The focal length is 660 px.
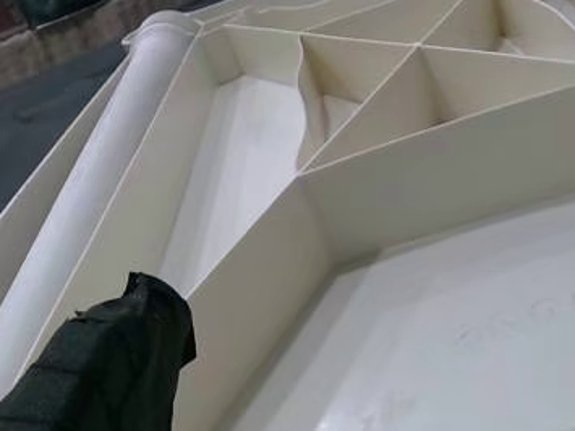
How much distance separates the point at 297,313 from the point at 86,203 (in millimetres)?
90

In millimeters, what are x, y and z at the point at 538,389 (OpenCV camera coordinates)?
(53, 37, 132)

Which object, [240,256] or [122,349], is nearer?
[122,349]

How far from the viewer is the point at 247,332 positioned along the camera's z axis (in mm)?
177

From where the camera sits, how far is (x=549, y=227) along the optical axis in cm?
17.7

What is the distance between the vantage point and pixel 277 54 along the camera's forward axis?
1.184ft

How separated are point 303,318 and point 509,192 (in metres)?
0.072

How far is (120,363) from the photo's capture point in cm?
8.1

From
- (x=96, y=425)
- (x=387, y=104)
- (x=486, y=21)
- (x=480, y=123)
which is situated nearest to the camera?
(x=96, y=425)

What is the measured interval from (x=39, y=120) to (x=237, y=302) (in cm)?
34.0

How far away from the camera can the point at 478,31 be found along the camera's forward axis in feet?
0.950

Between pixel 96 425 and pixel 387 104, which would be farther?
pixel 387 104

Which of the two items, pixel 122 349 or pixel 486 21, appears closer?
pixel 122 349

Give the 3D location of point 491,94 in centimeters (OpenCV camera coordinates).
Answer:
(7.2, -4.3, 22.6)

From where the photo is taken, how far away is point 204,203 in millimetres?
276

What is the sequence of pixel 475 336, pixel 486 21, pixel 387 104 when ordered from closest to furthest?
pixel 475 336 < pixel 387 104 < pixel 486 21

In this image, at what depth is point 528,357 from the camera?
0.140m

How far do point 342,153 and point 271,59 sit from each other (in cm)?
17.1

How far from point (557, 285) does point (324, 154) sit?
0.083 metres

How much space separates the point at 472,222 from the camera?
0.638ft

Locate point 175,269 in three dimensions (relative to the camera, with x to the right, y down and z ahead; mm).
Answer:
(-39, 19, 238)

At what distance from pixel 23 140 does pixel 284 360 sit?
12.93 inches

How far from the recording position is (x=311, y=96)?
0.300 metres
